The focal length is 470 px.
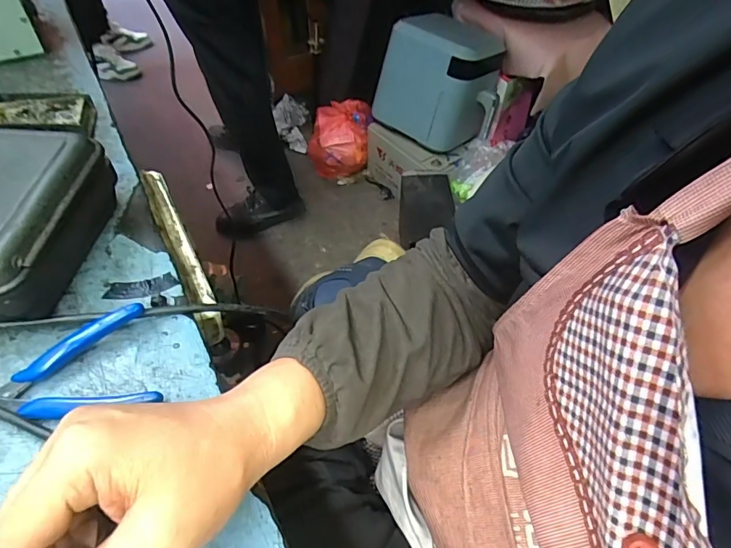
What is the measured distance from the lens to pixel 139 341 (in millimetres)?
351

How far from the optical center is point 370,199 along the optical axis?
1.711 metres

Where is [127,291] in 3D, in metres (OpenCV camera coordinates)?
(-0.193, 0.014, 0.379)

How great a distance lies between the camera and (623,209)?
207 millimetres

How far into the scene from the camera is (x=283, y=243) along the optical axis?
1.549 meters

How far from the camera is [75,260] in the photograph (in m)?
0.387

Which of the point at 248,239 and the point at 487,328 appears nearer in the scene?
the point at 487,328

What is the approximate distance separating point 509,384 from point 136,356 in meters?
0.262

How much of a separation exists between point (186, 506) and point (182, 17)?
1.209m

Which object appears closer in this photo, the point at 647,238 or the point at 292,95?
the point at 647,238

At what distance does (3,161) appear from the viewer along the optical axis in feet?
1.218

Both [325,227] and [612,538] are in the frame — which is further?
[325,227]

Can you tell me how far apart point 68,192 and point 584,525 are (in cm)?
40.3

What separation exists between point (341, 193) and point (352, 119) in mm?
275

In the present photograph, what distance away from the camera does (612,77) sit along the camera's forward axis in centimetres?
24.9

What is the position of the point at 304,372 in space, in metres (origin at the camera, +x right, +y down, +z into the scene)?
(-0.039, 0.063, 0.296)

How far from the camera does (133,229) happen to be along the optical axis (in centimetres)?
42.6

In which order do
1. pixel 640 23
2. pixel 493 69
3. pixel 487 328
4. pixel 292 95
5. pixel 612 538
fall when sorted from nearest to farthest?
pixel 612 538 < pixel 640 23 < pixel 487 328 < pixel 493 69 < pixel 292 95

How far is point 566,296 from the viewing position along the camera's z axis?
0.790ft

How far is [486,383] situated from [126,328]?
0.281m

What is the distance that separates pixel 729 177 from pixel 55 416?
386 mm

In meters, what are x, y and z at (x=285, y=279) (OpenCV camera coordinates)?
(-0.251, 0.017, 1.469)

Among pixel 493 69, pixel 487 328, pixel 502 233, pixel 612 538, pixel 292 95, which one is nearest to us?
pixel 612 538
